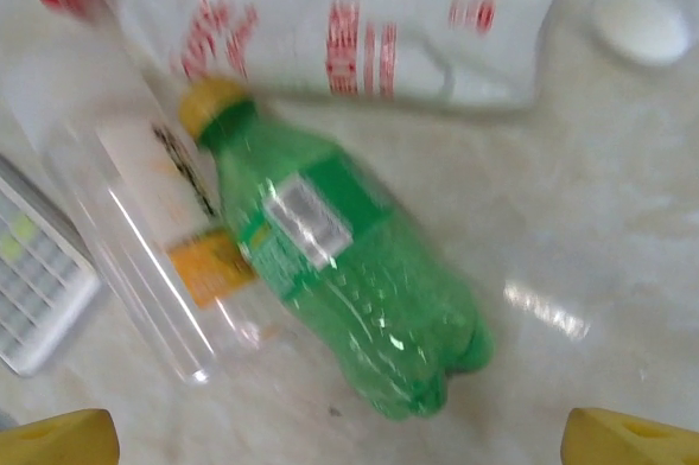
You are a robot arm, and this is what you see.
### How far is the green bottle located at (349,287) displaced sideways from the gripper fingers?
right 0.4cm

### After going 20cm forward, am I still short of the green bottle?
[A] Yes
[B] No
[B]

